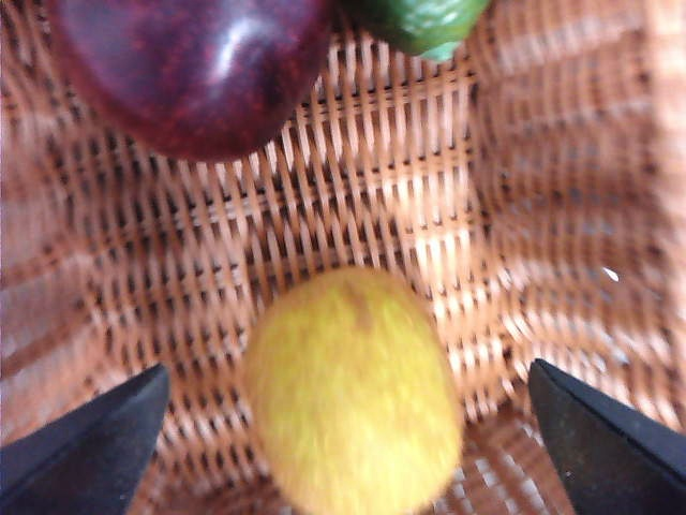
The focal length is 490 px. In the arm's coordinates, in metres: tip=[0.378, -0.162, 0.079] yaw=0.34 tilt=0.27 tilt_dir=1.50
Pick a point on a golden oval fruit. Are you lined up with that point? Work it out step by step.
Golden oval fruit: pixel (354, 392)
Going straight down, the gripper lands at: (355, 375)
Gap right in the image ~ -0.001 m
Gap up in the image ~ -0.002 m
Image right, in the arm's axes = (cos(yaw), sin(yaw)) = (cos(0.34), sin(0.34)) = (0.943, 0.333)
Image up, in the arm's axes = (-sin(yaw), cos(yaw)) = (-0.333, 0.943)
Move = gap right * image right + gap up * image up = -0.001 * (0.943, 0.333) + (-0.002) * (-0.333, 0.943) = (0.000, -0.002) m
Target = tip + move = (0.378, -0.162) + (0.000, -0.002) = (0.378, -0.164) m
Length of the move = sqrt(0.000**2 + (-0.002)**2) = 0.002 m
Lined up (within 0.02 m)? 0.002 < 0.02, so yes
